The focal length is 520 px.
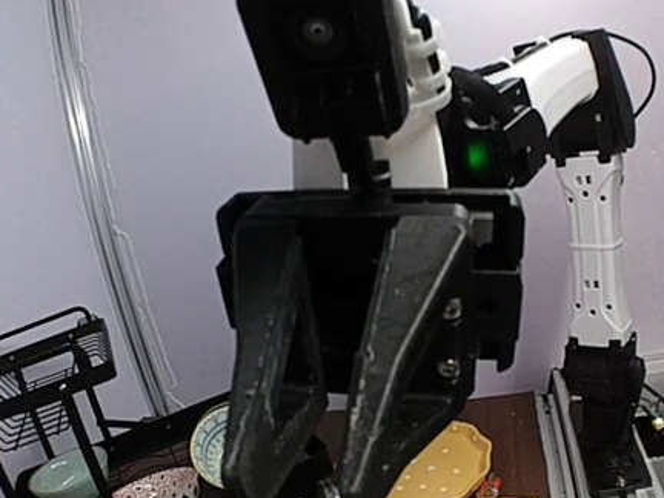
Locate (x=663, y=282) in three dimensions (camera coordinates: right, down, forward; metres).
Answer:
(0.493, 0.042, 0.661)

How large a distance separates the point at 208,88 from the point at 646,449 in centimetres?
80.7

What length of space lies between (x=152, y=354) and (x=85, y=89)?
0.519 metres

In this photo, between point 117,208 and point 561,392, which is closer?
point 561,392

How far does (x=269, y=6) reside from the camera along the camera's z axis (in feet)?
0.357

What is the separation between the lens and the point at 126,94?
84.2cm

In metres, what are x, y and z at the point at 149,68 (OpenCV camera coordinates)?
(-0.313, -0.313, 0.820)

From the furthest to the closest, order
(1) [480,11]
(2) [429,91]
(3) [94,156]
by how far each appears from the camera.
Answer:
(3) [94,156] → (1) [480,11] → (2) [429,91]

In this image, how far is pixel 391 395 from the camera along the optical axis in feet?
0.348

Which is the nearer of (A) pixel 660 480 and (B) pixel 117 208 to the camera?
(A) pixel 660 480

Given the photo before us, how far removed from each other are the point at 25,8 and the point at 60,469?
2.566 ft

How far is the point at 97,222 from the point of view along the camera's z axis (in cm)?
89.4

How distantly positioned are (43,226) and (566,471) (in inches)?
33.45

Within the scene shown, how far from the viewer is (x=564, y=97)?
0.365 meters

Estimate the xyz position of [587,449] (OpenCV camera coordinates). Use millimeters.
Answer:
(296, 228, 515)

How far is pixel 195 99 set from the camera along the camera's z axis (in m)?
0.808

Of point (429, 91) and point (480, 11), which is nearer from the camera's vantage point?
point (429, 91)

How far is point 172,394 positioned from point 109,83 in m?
0.602

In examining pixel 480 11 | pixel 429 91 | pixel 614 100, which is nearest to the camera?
pixel 429 91

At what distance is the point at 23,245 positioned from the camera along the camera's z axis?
0.730 metres

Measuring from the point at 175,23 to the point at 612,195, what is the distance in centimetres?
70.9

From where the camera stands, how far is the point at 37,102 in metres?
0.791

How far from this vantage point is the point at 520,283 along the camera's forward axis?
0.150 m
